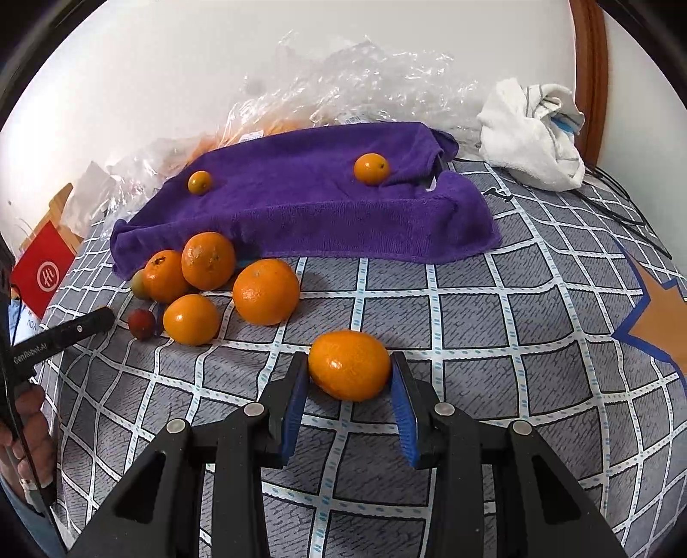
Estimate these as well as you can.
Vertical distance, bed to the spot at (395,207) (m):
0.033
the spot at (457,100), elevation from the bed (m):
0.060
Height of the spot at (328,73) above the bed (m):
0.115
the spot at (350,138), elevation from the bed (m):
0.026
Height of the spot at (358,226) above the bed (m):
0.022
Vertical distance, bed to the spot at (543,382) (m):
0.000
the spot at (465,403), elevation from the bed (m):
0.000
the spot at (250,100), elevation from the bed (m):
0.100
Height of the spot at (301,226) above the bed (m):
0.024
